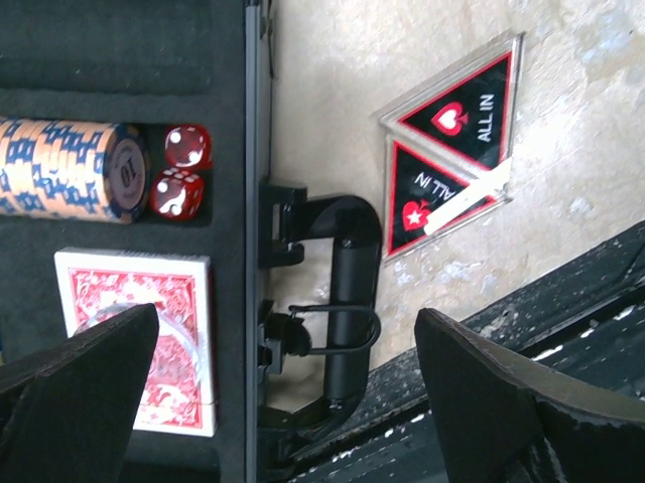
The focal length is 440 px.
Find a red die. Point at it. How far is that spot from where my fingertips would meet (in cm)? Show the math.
Where the fingertips would meet: pixel (285, 315), depth: about 14.8 cm
Red die: pixel (177, 185), depth: about 17.8 cm
Forward = object depth - fingertip depth = 17.8 - 14.8 = 3.0 cm
Right of the fingertips: about -4.6 cm
Down from the fingertips: about -4.8 cm
Total distance = sqrt(forward^2 + right^2 + down^2) = sqrt(3.0^2 + (-4.6)^2 + (-4.8)^2) = 7.3 cm
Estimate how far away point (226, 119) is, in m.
0.164
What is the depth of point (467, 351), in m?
0.101
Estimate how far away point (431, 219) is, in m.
0.217
